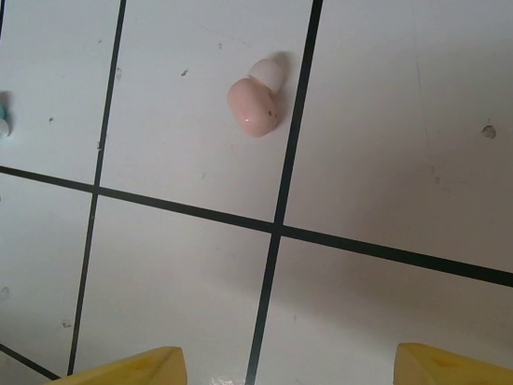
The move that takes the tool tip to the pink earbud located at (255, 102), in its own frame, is 0.011 m to the left, 0.054 m up and 0.066 m forward.
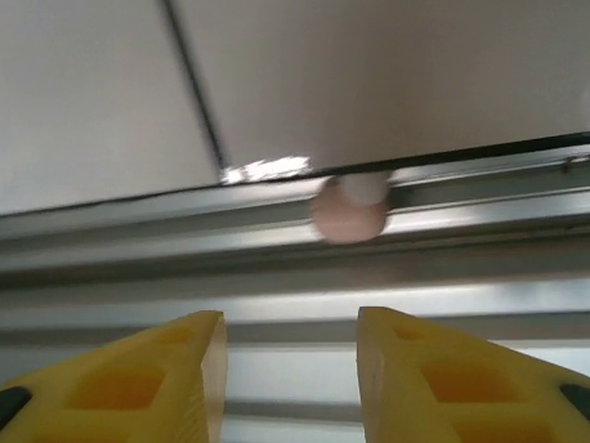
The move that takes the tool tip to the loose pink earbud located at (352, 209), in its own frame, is 0.016 m to the right, 0.002 m up and 0.039 m forward.
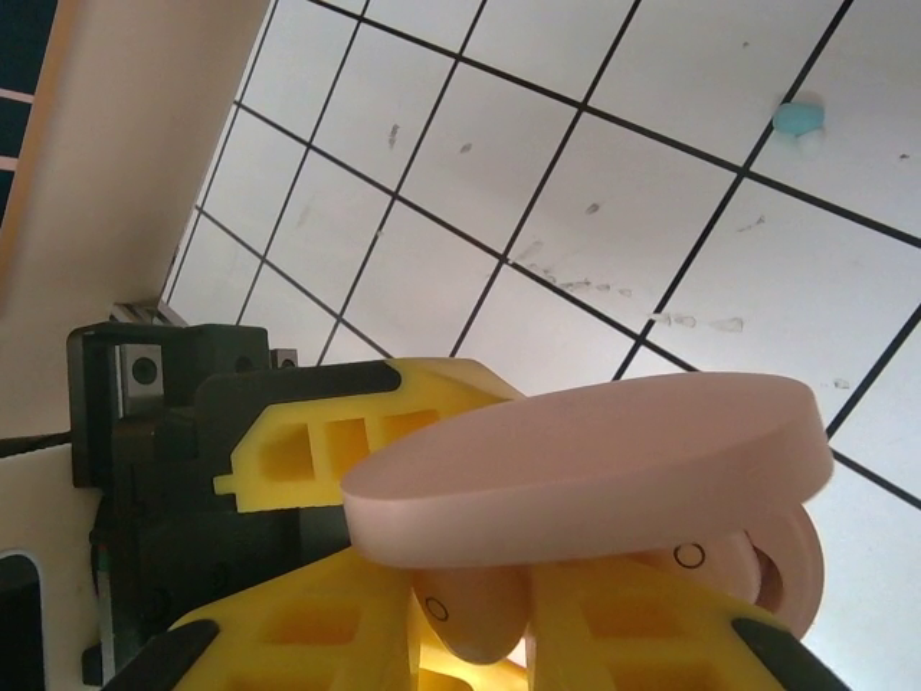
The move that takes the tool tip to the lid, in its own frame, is 0.011 m to the right, 0.037 m up and 0.023 m back.
